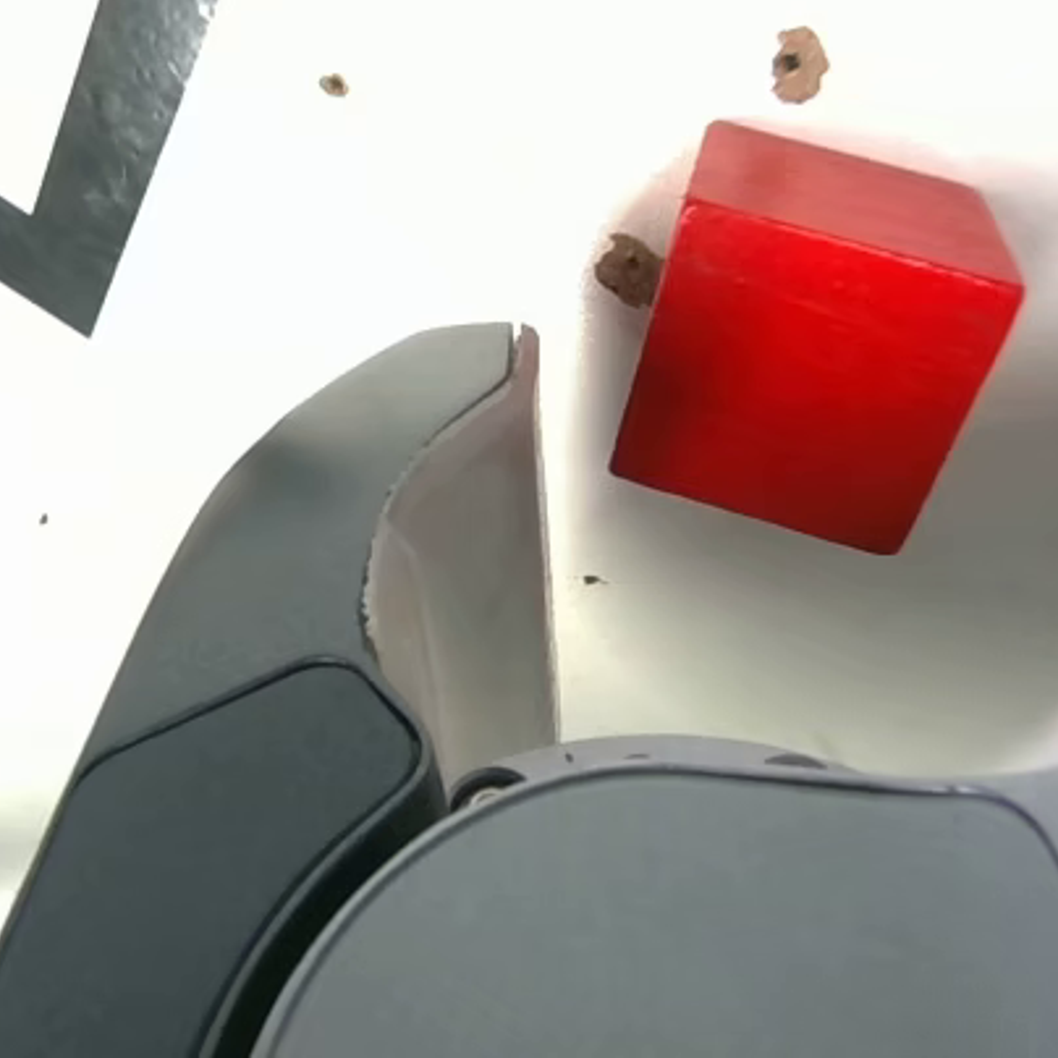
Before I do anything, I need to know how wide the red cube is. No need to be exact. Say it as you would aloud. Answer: four centimetres
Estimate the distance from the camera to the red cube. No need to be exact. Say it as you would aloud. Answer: twelve centimetres
